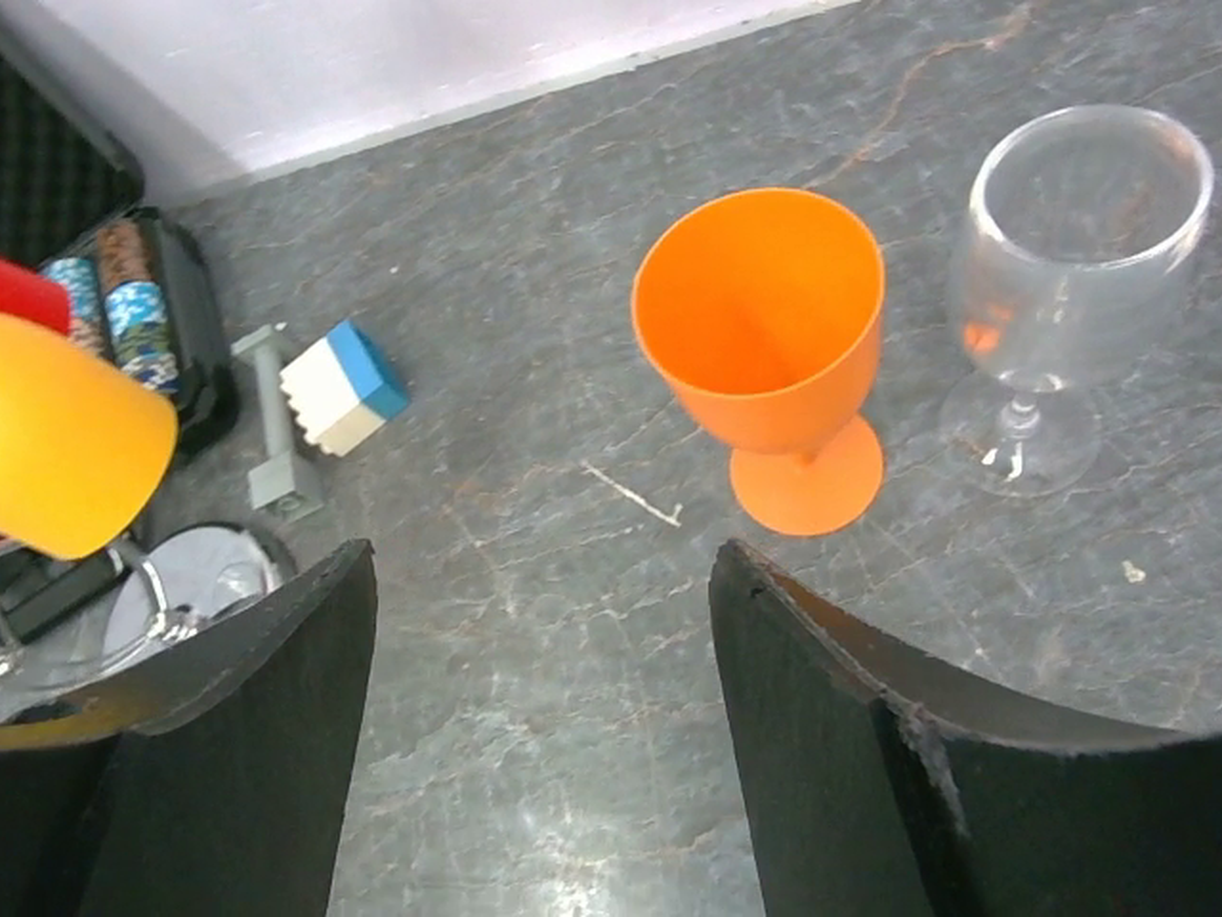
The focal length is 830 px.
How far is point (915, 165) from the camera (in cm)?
45.6
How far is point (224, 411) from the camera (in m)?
0.570
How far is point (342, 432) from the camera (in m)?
0.521
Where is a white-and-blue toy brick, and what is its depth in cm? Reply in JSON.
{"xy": [338, 381], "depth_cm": 51.9}
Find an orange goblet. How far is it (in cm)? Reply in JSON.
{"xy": [760, 272], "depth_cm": 32.1}
